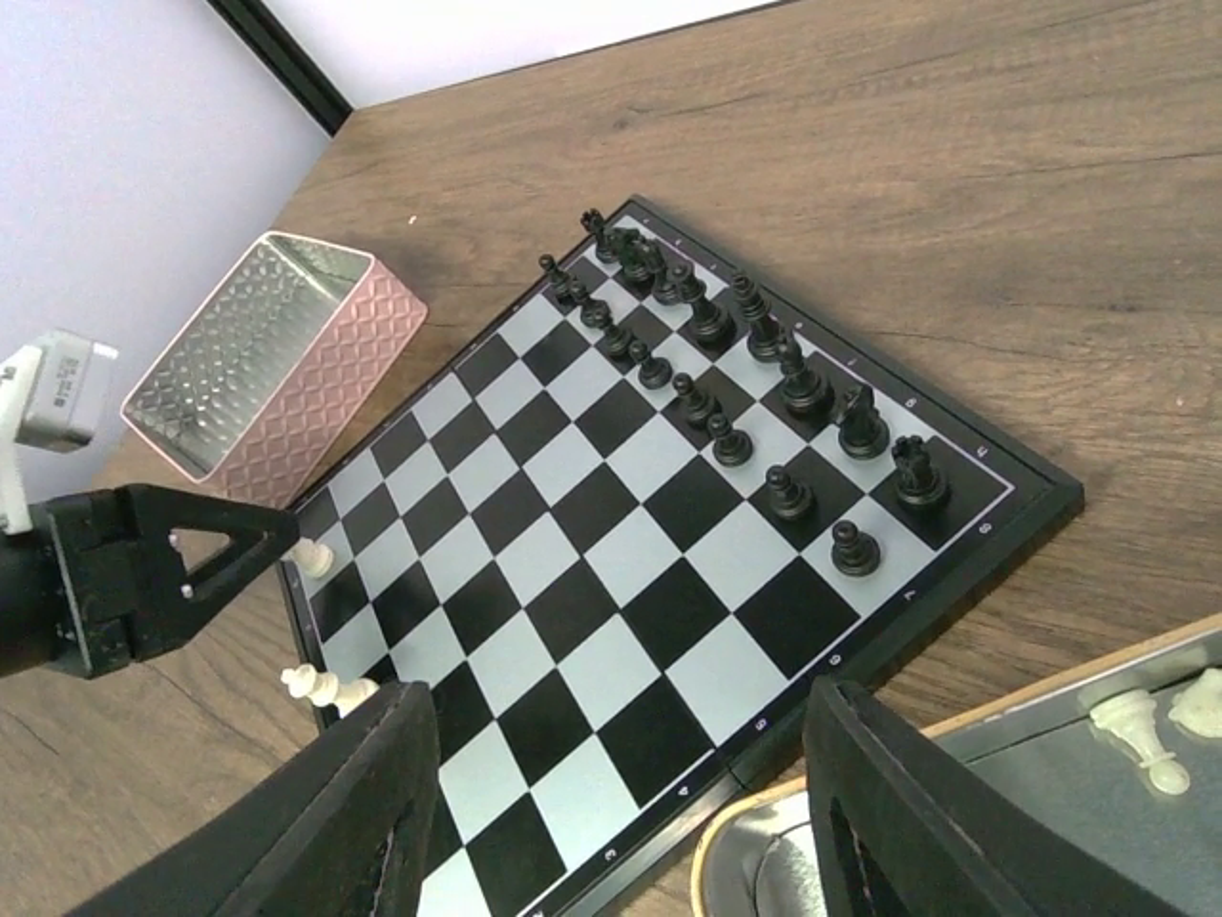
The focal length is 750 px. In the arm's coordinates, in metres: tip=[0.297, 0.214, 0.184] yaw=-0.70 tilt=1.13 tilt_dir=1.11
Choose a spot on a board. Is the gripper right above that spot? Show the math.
Board: at (617, 629)
Where the gripper would land: (882, 882)
Offset right in the picture ≈ -0.077 m
Offset up in the picture ≈ 0.085 m
Picture right, in the arm's axes = (cos(yaw), sin(yaw)) = (cos(-0.70), sin(-0.70)) = (0.765, -0.644)
Picture up, in the arm's axes = (-sin(yaw), cos(yaw)) = (0.644, 0.765)
Move = offset right × picture right + offset up × picture up = -0.077 × (0.765, -0.644) + 0.085 × (0.644, 0.765) = (-0.004, 0.115) m
Target = tip + move = (0.297, 0.214) + (-0.004, 0.115) = (0.293, 0.329) m
Distance to move = √((-0.004)² + 0.115²) = 0.115 m
Lined up (within 0.02 m)? 0.115 ≥ 0.02, so no
